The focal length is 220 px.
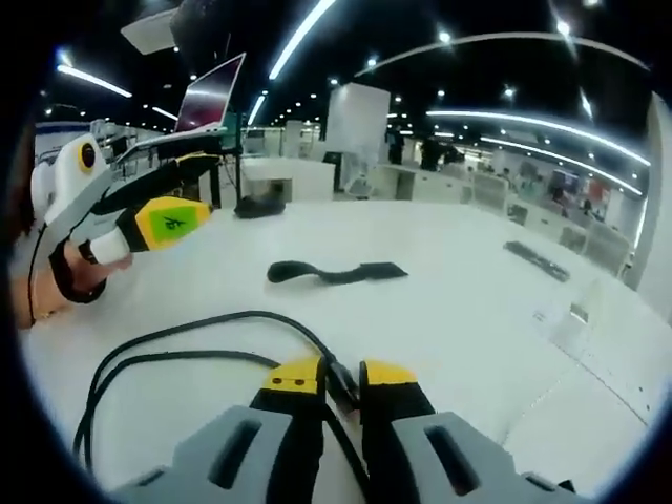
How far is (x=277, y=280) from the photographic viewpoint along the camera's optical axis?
0.188 metres

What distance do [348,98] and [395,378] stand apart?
187.43 inches

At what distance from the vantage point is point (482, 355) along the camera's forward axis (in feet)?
0.436

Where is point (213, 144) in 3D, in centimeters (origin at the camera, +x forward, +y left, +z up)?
(53.7, 42.3, 33.7)

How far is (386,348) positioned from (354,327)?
0.098 ft

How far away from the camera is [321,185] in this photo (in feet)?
6.451

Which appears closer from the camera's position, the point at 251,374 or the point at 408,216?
the point at 251,374

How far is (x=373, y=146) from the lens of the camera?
391.8 centimetres

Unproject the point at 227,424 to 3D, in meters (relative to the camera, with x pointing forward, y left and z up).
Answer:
(0.044, 0.037, -0.053)

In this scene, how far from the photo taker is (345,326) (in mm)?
160

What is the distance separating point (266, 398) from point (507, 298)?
0.827ft

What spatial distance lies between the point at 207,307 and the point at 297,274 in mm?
87

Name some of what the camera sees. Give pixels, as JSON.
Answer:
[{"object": "black cable", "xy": [179, 355]}]

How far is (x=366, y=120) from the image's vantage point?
148.94 inches

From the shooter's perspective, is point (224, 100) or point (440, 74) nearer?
point (224, 100)

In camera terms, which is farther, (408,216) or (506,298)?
(408,216)

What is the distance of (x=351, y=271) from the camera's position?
233 millimetres

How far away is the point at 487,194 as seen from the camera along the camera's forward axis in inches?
70.45
